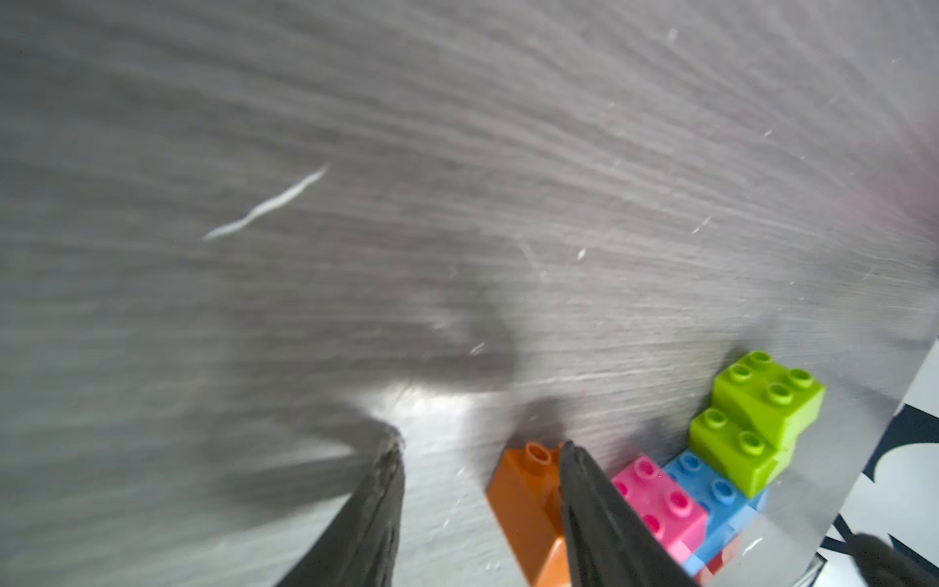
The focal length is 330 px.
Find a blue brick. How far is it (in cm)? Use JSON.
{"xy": [731, 510], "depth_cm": 14.7}
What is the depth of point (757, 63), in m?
0.11
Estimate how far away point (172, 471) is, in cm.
7.1
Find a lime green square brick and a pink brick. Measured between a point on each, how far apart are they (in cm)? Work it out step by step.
Lime green square brick: at (768, 396), depth ≈ 14.7 cm
Pink brick: at (673, 516), depth ≈ 13.0 cm
Difference across the image ≈ 6.6 cm
Depth difference = 14.7 − 13.0 = 1.7 cm
Distance = √(difference across the image² + depth difference²) = √(6.6² + 1.7²) = 6.8 cm
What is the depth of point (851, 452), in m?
0.36
